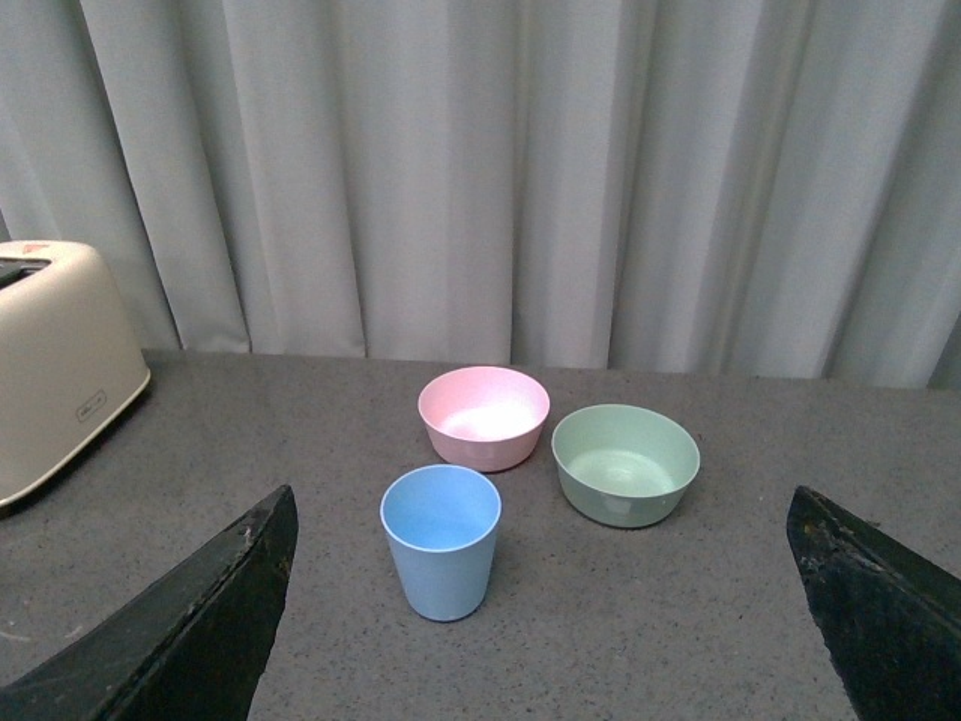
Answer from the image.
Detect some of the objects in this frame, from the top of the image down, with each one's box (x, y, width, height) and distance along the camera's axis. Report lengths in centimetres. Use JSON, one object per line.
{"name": "gray curtain", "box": [0, 0, 961, 388], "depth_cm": 58.4}
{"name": "cream toaster", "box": [0, 240, 150, 266], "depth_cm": 52.6}
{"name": "pink bowl", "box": [417, 367, 133, 105], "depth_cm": 59.7}
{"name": "green bowl", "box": [551, 404, 149, 123], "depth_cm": 53.4}
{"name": "blue cup", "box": [380, 464, 122, 158], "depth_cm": 42.6}

